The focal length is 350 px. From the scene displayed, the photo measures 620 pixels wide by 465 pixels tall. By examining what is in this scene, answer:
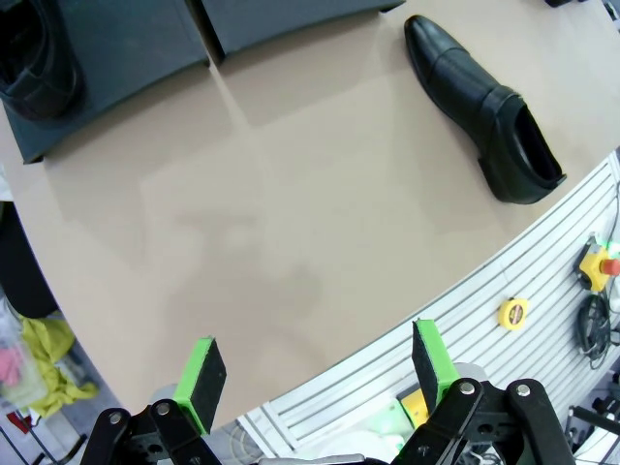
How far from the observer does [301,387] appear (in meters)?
0.53

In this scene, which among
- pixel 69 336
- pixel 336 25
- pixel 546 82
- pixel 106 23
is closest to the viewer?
pixel 106 23

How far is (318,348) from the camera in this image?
0.38m

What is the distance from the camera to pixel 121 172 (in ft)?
1.10

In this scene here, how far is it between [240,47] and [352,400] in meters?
0.53

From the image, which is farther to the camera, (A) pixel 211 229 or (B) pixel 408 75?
(B) pixel 408 75

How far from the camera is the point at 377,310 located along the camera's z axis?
1.294ft

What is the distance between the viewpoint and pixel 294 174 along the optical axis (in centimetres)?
37.2

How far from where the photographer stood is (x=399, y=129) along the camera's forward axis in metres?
0.39

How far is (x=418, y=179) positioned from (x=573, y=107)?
0.36 m

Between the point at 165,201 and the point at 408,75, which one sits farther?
the point at 408,75

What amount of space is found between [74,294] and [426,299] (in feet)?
1.35

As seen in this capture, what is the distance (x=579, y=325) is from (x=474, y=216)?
1.650 feet

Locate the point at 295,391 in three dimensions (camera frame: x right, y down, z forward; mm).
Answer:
(-26, 243, 523)

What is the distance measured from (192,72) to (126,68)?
90 millimetres

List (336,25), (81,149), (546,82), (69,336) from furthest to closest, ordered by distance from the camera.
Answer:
(69,336), (546,82), (336,25), (81,149)

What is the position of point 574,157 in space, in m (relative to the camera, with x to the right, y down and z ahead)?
(0.434, -0.135, 0.456)

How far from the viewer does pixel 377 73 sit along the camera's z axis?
1.266 ft

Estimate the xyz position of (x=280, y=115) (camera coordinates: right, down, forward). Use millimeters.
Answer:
(-35, -134, 366)

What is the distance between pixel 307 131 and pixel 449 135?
180 mm

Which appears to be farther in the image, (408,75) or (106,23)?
(408,75)

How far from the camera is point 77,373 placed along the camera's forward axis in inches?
41.97

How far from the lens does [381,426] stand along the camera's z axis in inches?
21.52
